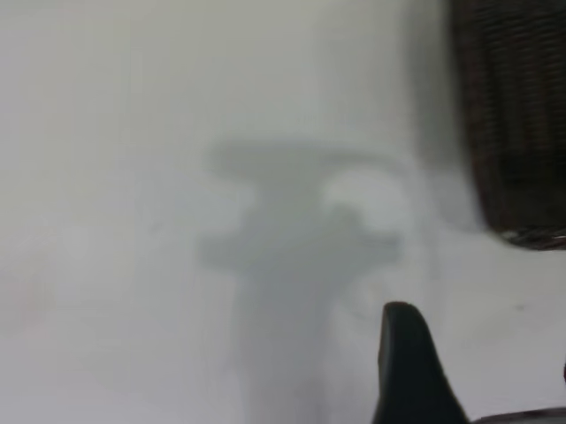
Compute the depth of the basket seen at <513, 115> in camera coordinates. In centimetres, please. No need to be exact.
43
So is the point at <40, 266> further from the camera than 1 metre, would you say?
No.
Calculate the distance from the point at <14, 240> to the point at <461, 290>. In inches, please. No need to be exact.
15
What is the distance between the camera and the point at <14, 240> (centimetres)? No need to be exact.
47
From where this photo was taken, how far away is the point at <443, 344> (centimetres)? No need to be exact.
46
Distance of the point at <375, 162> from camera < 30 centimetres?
No.
